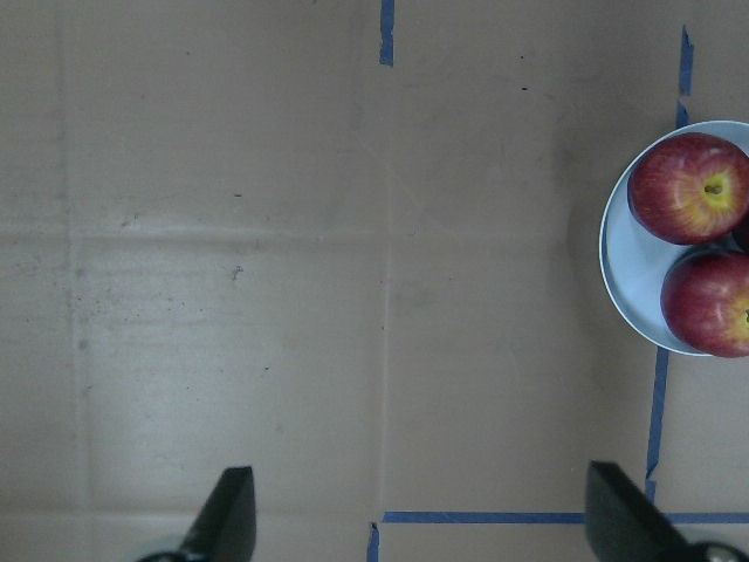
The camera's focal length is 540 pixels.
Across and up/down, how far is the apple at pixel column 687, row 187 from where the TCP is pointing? Correction is 0.20 m right and 0.10 m up.
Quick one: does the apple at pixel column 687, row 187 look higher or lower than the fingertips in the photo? In the photo, the apple at pixel column 687, row 187 appears higher than the fingertips.
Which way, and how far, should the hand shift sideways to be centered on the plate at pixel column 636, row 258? It's 0.19 m right.
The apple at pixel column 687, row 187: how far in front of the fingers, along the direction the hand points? Around 0.21 m forward.
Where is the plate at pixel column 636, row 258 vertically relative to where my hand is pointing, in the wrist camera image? Looks like 0.05 m up.
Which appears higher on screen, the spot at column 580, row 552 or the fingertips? The fingertips are higher in the photo.
